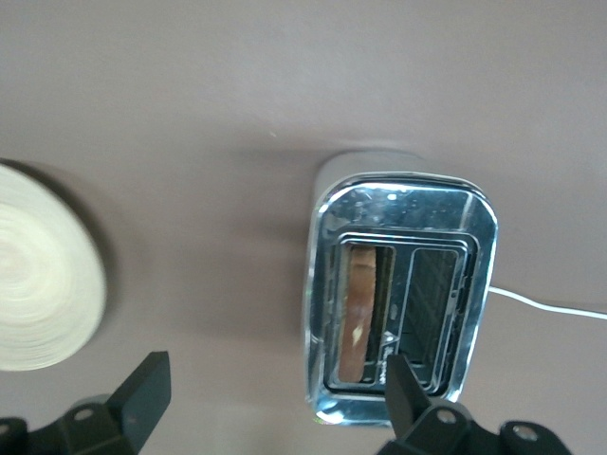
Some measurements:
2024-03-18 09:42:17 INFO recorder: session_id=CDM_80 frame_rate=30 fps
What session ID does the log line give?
CDM_80

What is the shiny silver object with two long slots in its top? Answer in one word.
Toaster

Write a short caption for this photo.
Gripper above a toaster holding bread

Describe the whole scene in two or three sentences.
A shiny silver toaster with a slice of bread in one slot sits on a plain greyish surface, with a white cord running off to the right. A round cream-coloured object with fine circular lines is partly visible at the left. Two black gripper fingers reach in from the bottom edge.

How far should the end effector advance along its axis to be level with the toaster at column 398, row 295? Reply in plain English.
Something like 15.1 cm.

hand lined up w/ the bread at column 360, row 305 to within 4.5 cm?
No.

